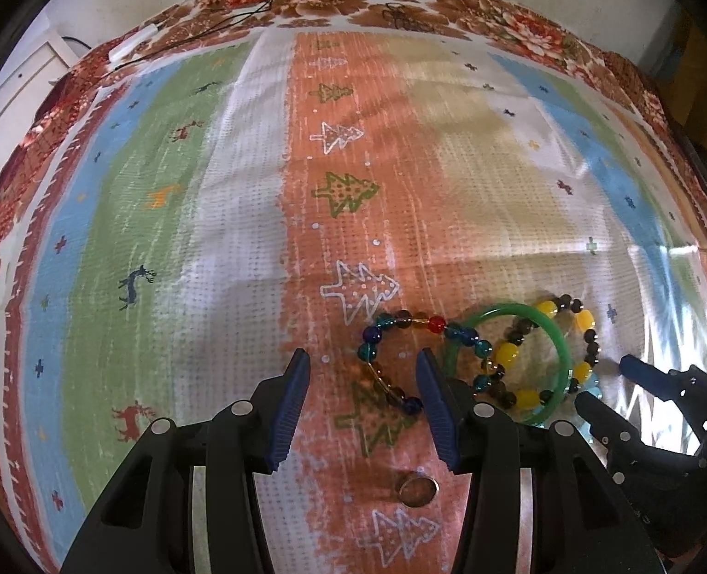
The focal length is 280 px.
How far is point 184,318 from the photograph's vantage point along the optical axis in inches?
5.38

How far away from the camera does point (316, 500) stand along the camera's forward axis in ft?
0.350

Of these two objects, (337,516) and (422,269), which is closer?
(337,516)

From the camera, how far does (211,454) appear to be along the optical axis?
0.055 metres

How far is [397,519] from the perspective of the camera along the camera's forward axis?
10.4cm

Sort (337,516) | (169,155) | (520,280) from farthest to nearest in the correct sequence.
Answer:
1. (169,155)
2. (520,280)
3. (337,516)

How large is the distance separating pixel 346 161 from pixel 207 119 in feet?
0.492

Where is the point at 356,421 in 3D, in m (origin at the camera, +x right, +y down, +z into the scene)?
(0.001, 0.065, 0.125)

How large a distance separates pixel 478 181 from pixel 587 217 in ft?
0.367

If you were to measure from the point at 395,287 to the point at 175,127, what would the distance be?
25.5 cm

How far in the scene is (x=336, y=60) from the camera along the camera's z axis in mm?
250

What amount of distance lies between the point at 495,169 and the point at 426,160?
0.058 m

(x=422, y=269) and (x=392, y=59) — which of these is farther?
(x=392, y=59)

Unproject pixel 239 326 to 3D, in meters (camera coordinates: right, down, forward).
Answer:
(-0.060, 0.021, 0.139)

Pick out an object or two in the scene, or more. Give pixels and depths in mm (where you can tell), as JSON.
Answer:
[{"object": "multicolour glass bead bracelet", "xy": [394, 346]}, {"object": "green bangle", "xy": [511, 356]}, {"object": "yellow-and-brown bead bracelet", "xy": [566, 346]}, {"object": "small metal ring", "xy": [418, 489]}, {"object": "cloth", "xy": [172, 213], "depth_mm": 164}]

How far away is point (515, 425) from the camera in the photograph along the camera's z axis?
0.063m

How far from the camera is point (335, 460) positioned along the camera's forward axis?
0.116 metres

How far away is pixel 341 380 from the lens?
0.436ft
